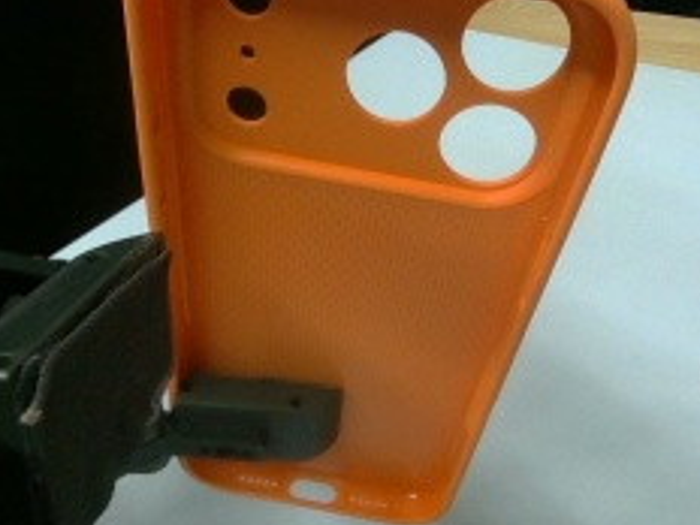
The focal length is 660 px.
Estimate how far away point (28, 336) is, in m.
0.064
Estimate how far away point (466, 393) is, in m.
0.155
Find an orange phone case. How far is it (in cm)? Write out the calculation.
Location: (363, 257)
Edge pixels: (145, 177), (556, 249)
Apparent size = sqrt((556 - 145)^2 + (249 - 177)^2) = 417 px
Actual size: about 7.8 cm
Depth = focal length * actual size / apparent size = 660 * 7.8 / 417 = 12.3 cm
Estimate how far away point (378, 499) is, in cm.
18.1
